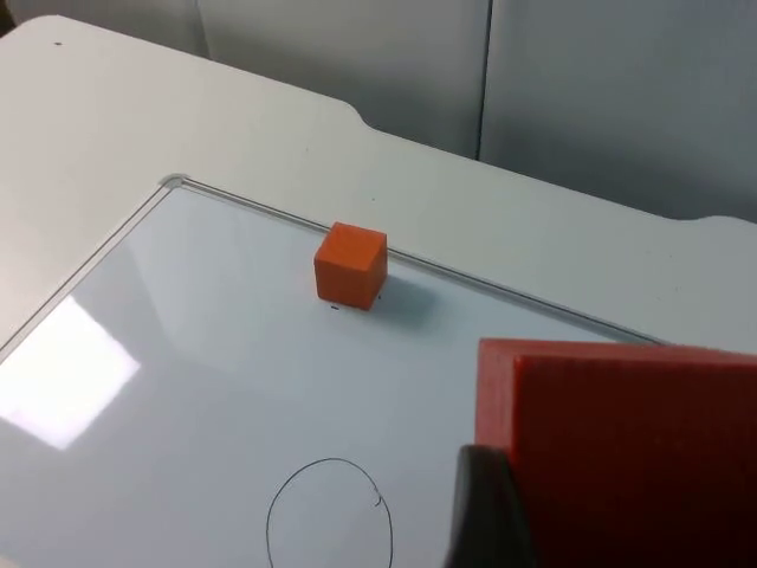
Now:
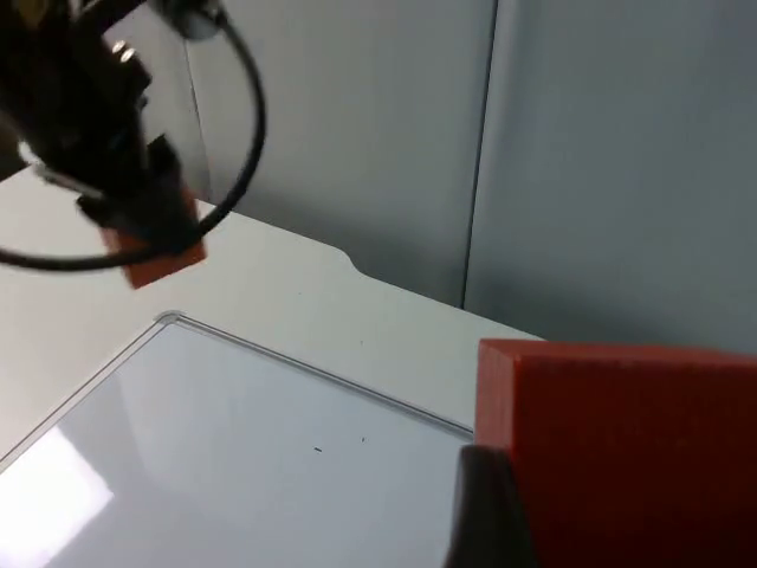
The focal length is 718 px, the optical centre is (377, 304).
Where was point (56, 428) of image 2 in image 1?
[70, 298]
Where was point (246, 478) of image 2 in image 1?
[267, 339]
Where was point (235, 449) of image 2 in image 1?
[254, 311]
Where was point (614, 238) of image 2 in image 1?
[643, 69]
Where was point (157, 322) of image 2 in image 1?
[163, 186]
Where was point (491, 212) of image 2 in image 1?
[509, 48]
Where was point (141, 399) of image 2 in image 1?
[154, 266]
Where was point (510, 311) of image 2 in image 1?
[529, 159]
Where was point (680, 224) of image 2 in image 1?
[716, 49]
